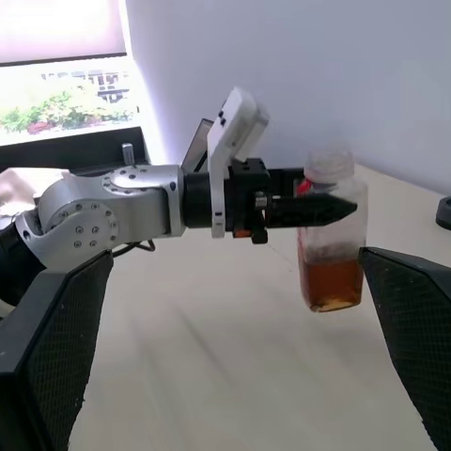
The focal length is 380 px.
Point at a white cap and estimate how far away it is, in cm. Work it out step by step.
Position in the image: (318, 173)
Edges: (305, 166), (353, 166)
Size in the image = 353 − 305 = 48 px
Actual size ≈ 3.7 cm
Depth = focal length × actual size / size in the image = 380 × 3.7 / 48 = 29.3 cm
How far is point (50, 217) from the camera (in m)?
0.265
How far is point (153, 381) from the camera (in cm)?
37.8
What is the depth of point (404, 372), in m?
0.082
